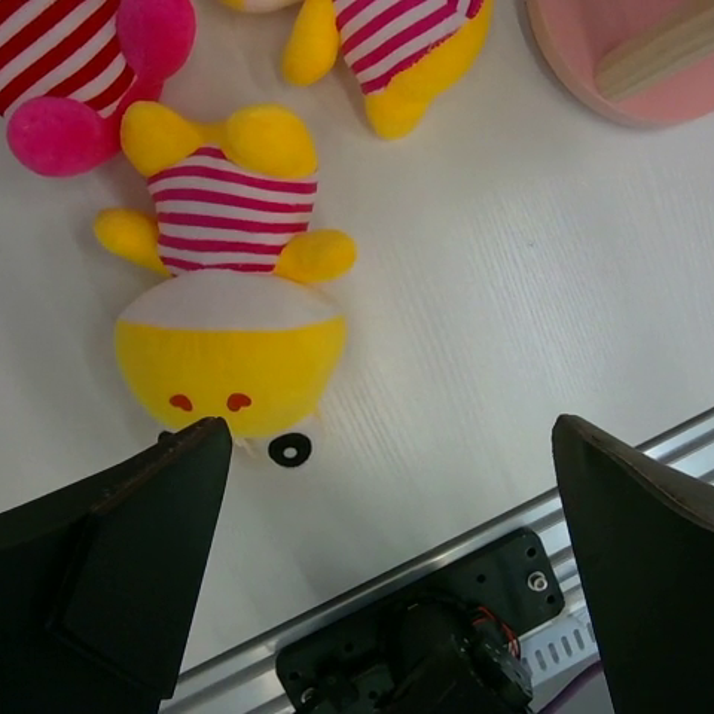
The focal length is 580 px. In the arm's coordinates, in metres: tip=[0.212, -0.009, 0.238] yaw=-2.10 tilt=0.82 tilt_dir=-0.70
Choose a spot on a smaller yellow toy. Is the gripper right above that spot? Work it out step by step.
Smaller yellow toy: pixel (234, 341)
Going straight down, the gripper lands at: (336, 371)
Offset right in the image ≈ -0.051 m
Offset up in the image ≈ 0.019 m
Image right, in the arm's axes = (cos(yaw), sin(yaw)) = (cos(-2.10), sin(-2.10)) = (-0.505, -0.863)
Image up, in the arm's axes = (-sin(yaw), cos(yaw)) = (0.863, -0.505)
Move = offset right · image right + offset up · image up = -0.051 · (-0.505, -0.863) + 0.019 · (0.863, -0.505) = (0.042, 0.034) m
Target = tip + move = (0.212, -0.009) + (0.042, 0.034) = (0.254, 0.025) m
Distance to move = √(0.042² + 0.034²) = 0.054 m
Lined up (within 0.02 m)? 0.054 ≥ 0.02, so no
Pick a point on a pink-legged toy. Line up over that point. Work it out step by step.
Pink-legged toy: pixel (58, 66)
Going straight down, the gripper lands at: (336, 371)
Offset right in the image ≈ -0.131 m
Offset up in the image ≈ 0.149 m
Image right, in the arm's axes = (cos(yaw), sin(yaw)) = (cos(-2.10), sin(-2.10)) = (-0.505, -0.863)
Image up, in the arm's axes = (-sin(yaw), cos(yaw)) = (0.863, -0.505)
Move = offset right · image right + offset up · image up = -0.131 · (-0.505, -0.863) + 0.149 · (0.863, -0.505) = (0.195, 0.038) m
Target = tip + move = (0.212, -0.009) + (0.195, 0.038) = (0.407, 0.029) m
Distance to move = √(0.195² + 0.038²) = 0.199 m
Lined up to begin with (within 0.02 m)? 0.199 ≥ 0.02, so no
